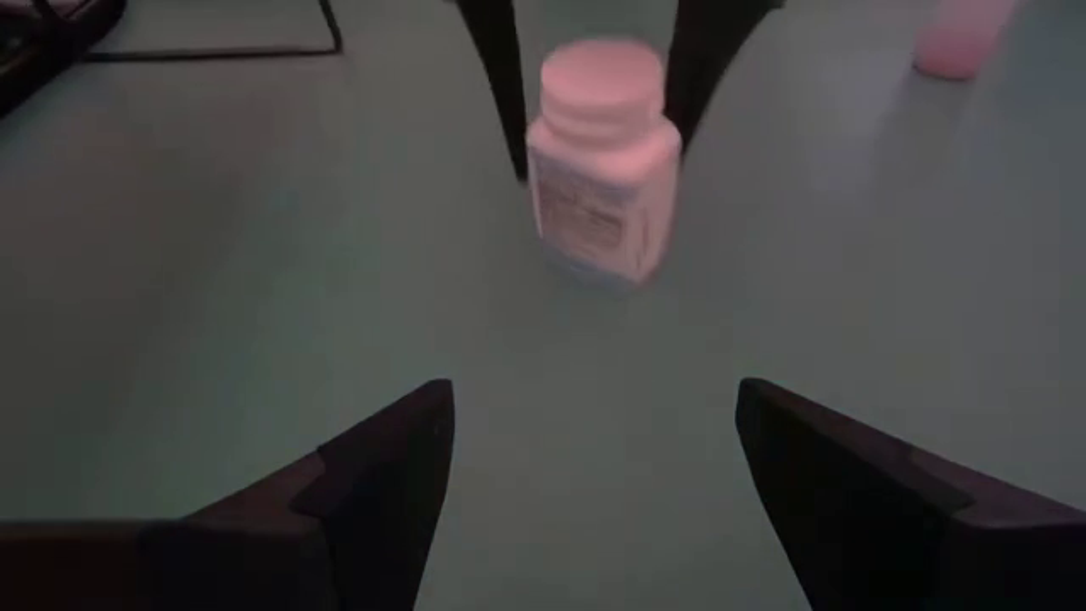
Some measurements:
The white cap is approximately four centimetres in width.
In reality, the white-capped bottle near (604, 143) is five centimetres wide.
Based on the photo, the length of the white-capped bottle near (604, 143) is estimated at nine centimetres.
